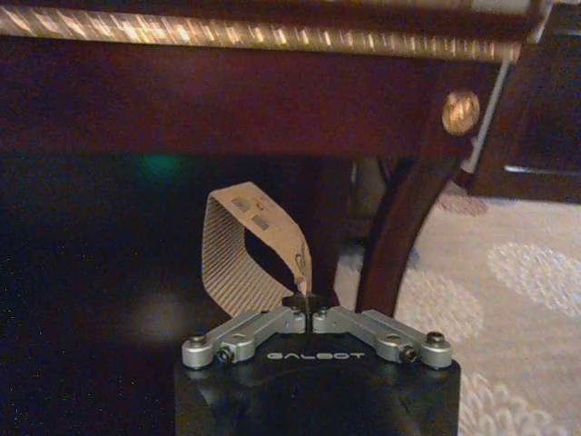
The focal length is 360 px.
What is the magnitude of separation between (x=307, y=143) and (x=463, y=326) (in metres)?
0.969

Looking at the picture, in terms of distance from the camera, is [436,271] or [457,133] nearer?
[457,133]

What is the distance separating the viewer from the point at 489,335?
106.9 centimetres

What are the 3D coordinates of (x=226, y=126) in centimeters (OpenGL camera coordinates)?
(-6.3, 9.9, -37.3)

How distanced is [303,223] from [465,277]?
749 millimetres

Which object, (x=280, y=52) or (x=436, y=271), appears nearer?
(x=280, y=52)

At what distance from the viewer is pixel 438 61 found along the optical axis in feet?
1.197

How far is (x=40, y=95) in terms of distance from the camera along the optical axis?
33.4 cm

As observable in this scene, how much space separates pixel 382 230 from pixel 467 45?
267 mm

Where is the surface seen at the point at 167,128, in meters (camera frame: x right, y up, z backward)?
(-0.123, 0.095, -0.367)

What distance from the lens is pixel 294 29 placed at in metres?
0.332

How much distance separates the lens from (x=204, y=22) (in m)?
0.319

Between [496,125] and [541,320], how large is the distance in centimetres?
104.5

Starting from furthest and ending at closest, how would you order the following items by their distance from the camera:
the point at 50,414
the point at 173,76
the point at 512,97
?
the point at 512,97 > the point at 50,414 > the point at 173,76

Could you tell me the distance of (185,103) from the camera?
0.355 m

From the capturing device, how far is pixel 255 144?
1.272ft

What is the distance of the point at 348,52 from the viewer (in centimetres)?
34.9

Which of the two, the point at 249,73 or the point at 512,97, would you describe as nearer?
the point at 249,73

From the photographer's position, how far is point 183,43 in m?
0.325

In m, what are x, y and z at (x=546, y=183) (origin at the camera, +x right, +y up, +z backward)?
(1.388, 0.196, -1.883)

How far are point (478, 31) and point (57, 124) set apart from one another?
1.410 feet

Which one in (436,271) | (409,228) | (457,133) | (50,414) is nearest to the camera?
(457,133)

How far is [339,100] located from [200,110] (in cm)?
14.5
